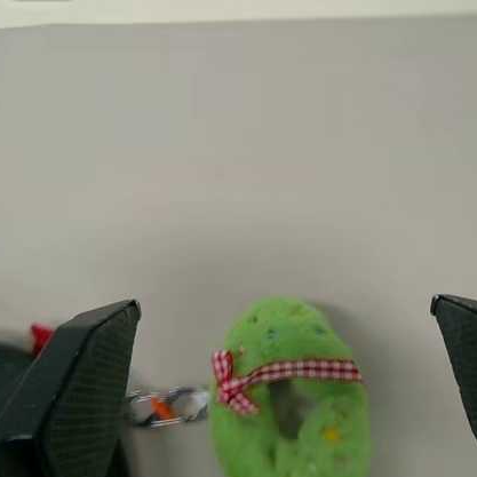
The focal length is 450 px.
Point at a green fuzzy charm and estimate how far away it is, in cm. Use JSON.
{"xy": [294, 456], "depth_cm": 15.0}
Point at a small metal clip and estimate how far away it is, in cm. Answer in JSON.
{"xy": [195, 394], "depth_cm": 18.4}
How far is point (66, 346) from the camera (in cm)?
7.5
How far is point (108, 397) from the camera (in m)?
0.082
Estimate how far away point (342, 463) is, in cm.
14.5
